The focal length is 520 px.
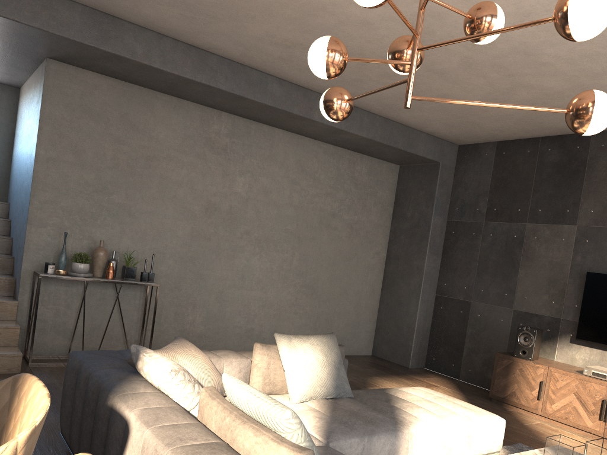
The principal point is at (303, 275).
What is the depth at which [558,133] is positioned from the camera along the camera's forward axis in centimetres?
587

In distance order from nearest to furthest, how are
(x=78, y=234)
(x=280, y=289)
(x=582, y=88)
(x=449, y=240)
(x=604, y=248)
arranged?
(x=582, y=88) → (x=78, y=234) → (x=604, y=248) → (x=280, y=289) → (x=449, y=240)

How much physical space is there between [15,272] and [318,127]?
349 cm

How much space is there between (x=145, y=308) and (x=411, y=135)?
3787mm

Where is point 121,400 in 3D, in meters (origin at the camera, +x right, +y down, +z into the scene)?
(-0.81, 0.56, 2.32)

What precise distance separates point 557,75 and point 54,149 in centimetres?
445

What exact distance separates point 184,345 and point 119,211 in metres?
2.64

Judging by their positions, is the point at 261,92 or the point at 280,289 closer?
the point at 261,92

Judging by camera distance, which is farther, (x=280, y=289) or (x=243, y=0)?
(x=280, y=289)

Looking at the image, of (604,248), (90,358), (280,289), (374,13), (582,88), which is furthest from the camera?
(280,289)

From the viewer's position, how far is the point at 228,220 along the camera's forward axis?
599cm

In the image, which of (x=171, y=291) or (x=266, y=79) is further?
(x=171, y=291)

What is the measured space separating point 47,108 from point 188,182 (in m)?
1.50

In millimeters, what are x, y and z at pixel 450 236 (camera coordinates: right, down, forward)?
(1969, -527, 6998)

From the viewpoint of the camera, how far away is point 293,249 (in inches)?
259

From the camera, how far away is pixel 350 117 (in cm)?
590

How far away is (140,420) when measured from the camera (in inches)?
83.2

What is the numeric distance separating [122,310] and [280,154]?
8.42 ft

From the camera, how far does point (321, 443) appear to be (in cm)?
285

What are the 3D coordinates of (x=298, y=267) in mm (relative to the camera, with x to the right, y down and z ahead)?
(-64, -101, 6644)

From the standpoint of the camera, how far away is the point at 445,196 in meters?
7.00

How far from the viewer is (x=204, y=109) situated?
223 inches

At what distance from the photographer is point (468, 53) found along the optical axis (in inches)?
161
